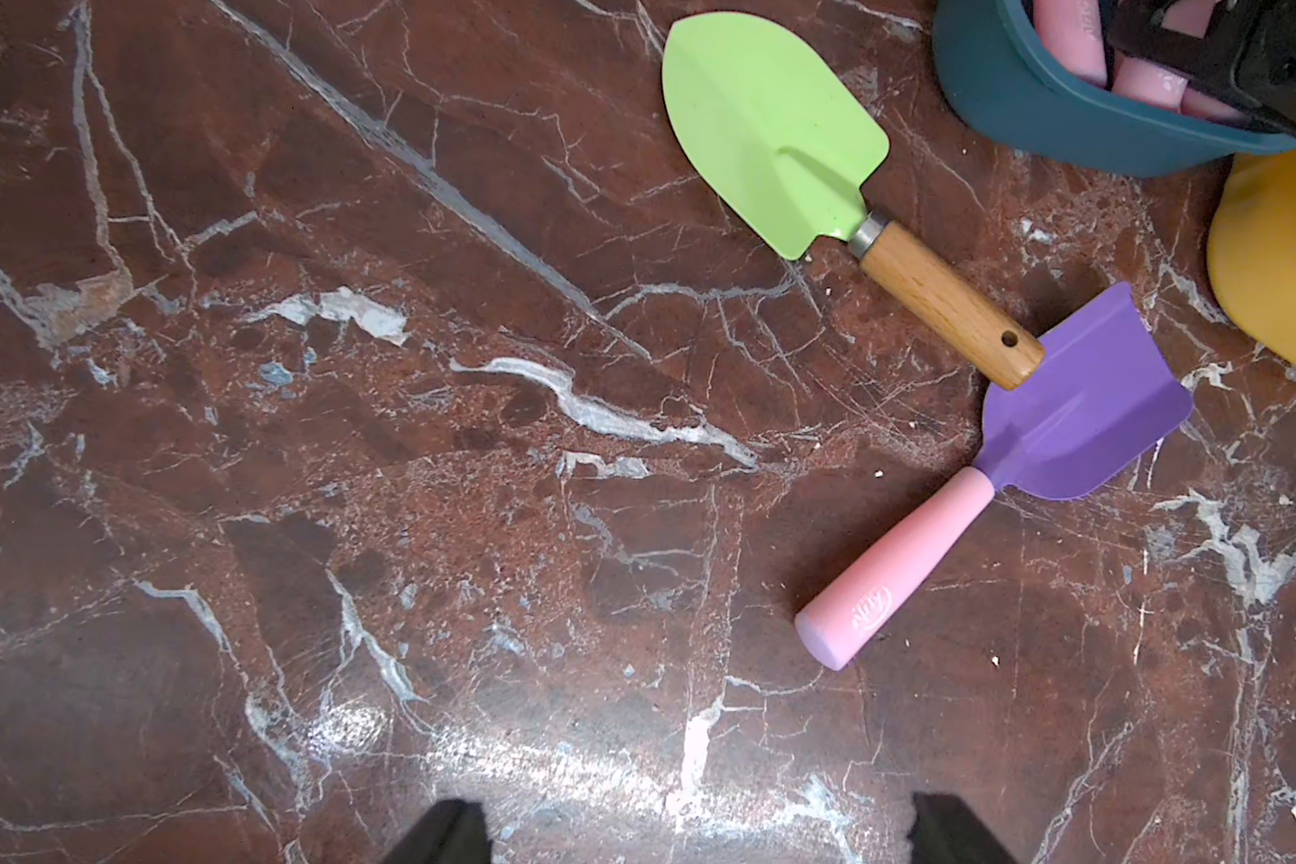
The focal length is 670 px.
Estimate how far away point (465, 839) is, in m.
0.089
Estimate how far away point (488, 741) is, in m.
0.261
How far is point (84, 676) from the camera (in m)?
0.235
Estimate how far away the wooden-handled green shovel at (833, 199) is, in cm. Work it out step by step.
Physical size ≈ 18.4 cm
Opposite edges: (678, 22), (989, 378)
Size in the image = sqrt((989 - 678)^2 + (378 - 22)^2) = 473 px
Distance from the camera = focal length * physical size / size in the image = 670 * 18.4 / 473 = 26.1 cm
